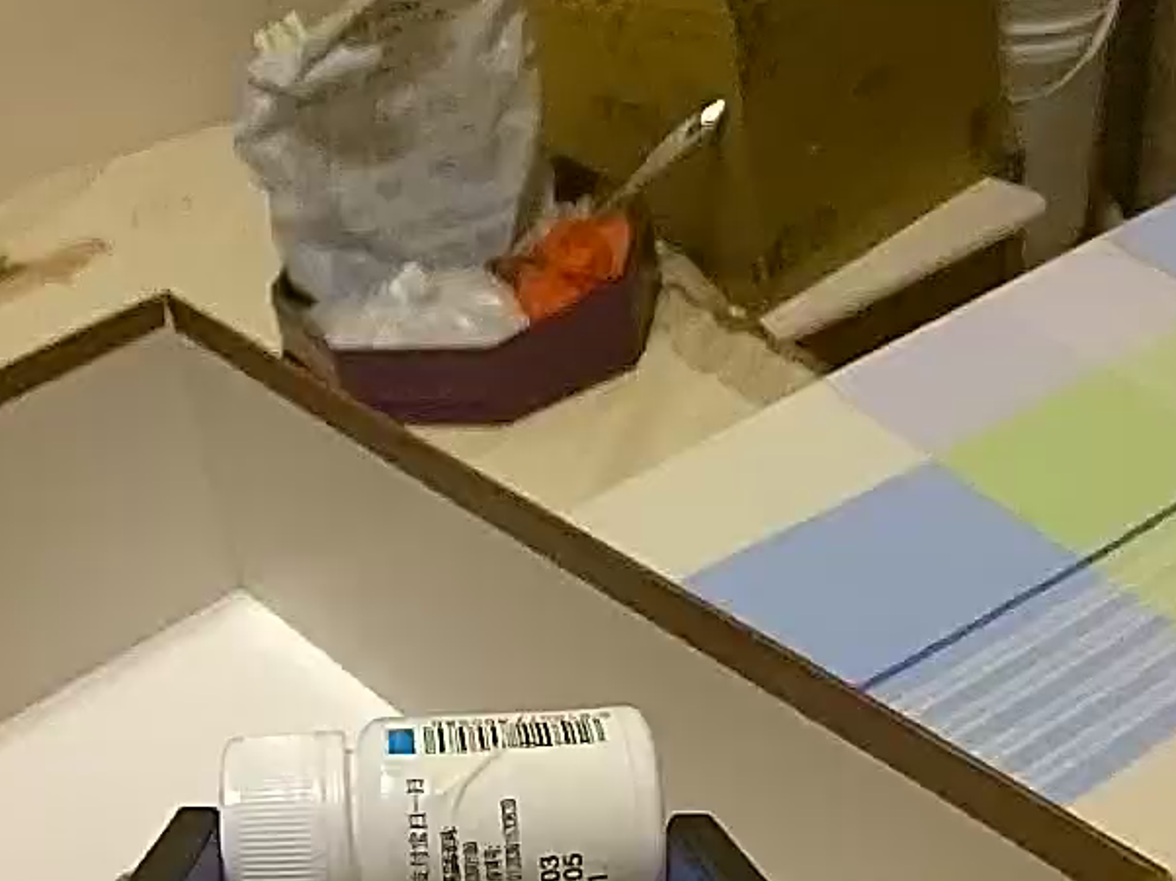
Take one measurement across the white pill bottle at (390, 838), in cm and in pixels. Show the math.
True size ≈ 3.9 cm
Edges: (220, 849), (668, 821)
Apparent size = √((668 - 220)² + (849 - 821)²) = 449 px
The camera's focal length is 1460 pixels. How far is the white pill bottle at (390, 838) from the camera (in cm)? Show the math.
Depth = focal length · true size / apparent size = 1460 · 3.9 / 449 = 12.7 cm
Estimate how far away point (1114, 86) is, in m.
1.54
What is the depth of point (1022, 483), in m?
0.48
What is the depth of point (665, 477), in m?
0.52
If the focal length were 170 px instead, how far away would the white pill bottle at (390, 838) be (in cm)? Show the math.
Depth = focal length · true size / apparent size = 170 · 3.9 / 449 = 1.5 cm
